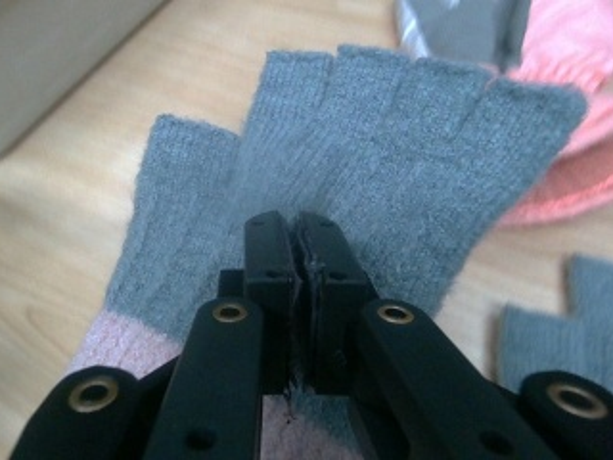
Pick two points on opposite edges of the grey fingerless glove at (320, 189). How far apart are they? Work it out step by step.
Real size ~ 15.0 cm
Edge pixels: (128, 230), (565, 138)
Size in the image = sqrt((565 - 128)**2 + (230 - 138)**2) = 447 px
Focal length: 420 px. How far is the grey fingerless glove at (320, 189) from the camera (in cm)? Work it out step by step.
Distance from the camera = focal length * real size / size in the image = 420 * 15.0 / 447 = 14.1 cm
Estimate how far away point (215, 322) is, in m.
0.07
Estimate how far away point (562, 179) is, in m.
0.18
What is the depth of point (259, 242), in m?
0.10
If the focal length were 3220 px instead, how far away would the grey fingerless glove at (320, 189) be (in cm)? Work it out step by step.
Distance from the camera = focal length * real size / size in the image = 3220 * 15.0 / 447 = 108.1 cm
